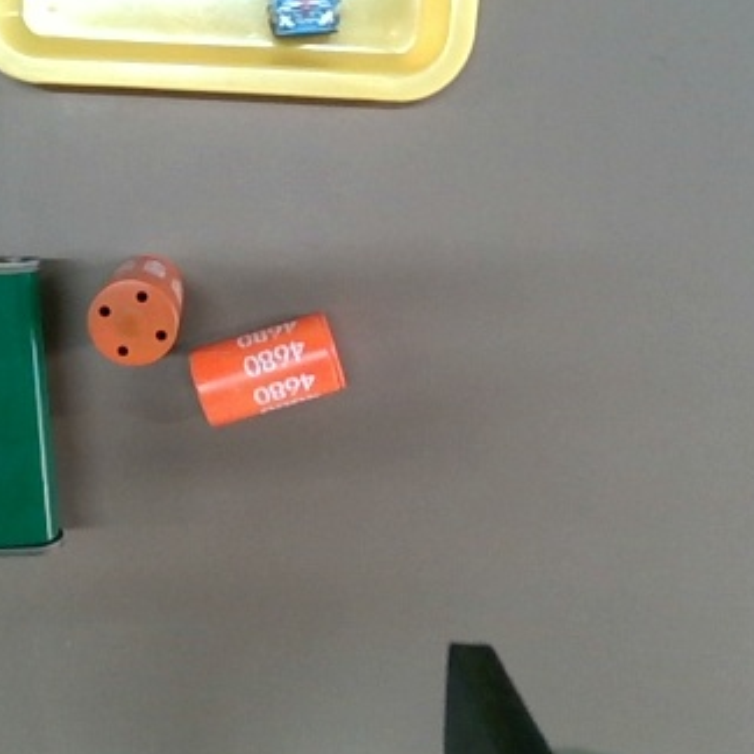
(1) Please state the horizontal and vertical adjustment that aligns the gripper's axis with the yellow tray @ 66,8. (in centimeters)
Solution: left by 9 centimeters / up by 20 centimeters
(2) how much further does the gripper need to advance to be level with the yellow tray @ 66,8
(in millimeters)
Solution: 352 millimeters
